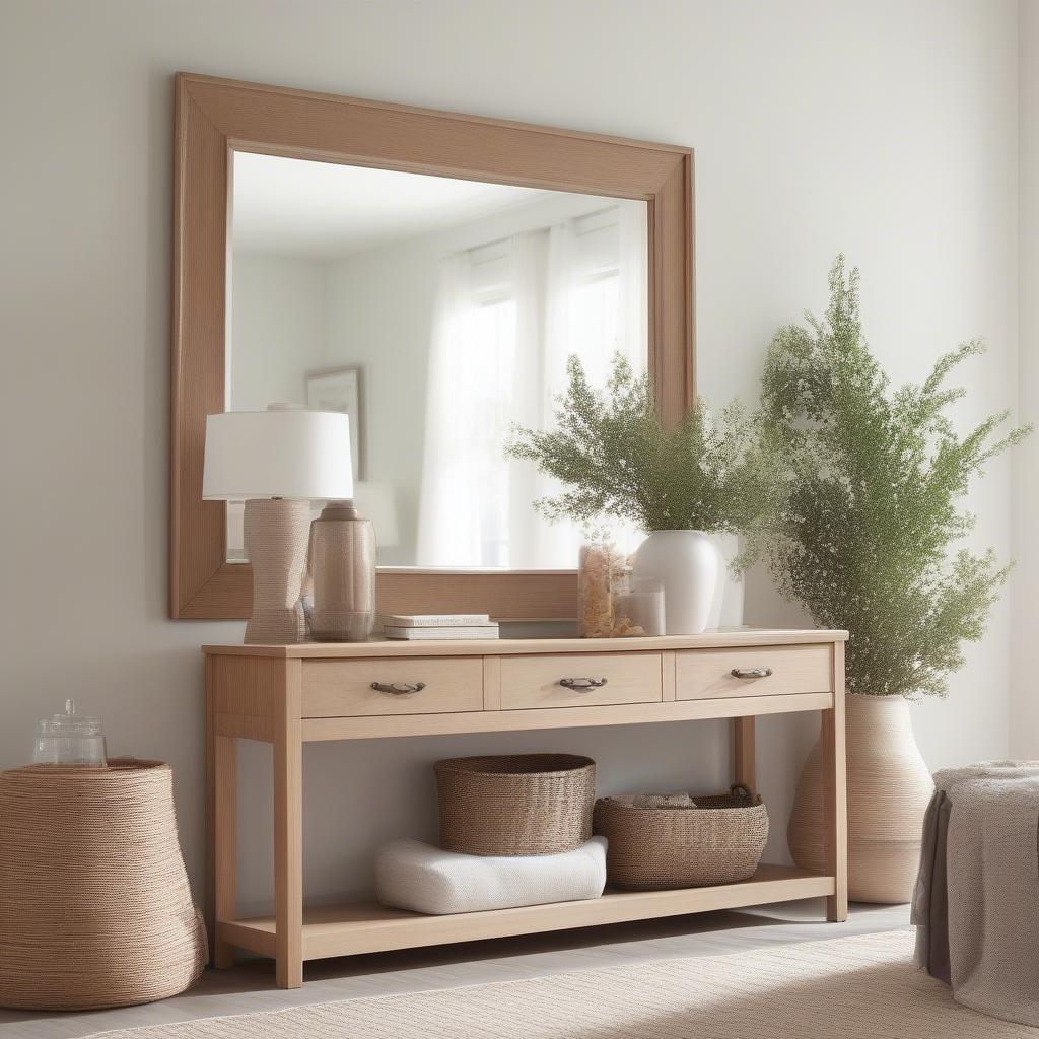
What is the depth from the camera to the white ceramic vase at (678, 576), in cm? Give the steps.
Edge pixels: (677, 530), (677, 635)
Actual span across the view: about 23.6 cm
Span in pixels = 635 - 530 = 105 px
Focal length: about 1500 px
Distance from the camera = focal length * actual span / span in pixels = 1500 * 23.6 / 105 = 337.1 cm
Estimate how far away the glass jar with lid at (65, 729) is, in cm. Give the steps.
Edge pixels: (34, 739), (105, 739)
Actual span across the view: about 13.6 cm
Span in pixels = 105 - 34 = 71 px
Distance from the camera = focal length * actual span / span in pixels = 1500 * 13.6 / 71 = 287.3 cm
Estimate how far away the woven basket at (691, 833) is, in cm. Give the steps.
Edge pixels: (594, 834), (768, 823)
Actual span across the view: about 39.2 cm
Span in pixels = sqrt((768 - 594)^2 + (834 - 823)^2) = 174 px
Distance from the camera = focal length * actual span / span in pixels = 1500 * 39.2 / 174 = 337.9 cm
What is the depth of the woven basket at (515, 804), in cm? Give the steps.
Edge pixels: (437, 804), (594, 804)
Actual span across the view: about 33.2 cm
Span in pixels = 594 - 437 = 157 px
Distance from the camera = focal length * actual span / span in pixels = 1500 * 33.2 / 157 = 317.2 cm
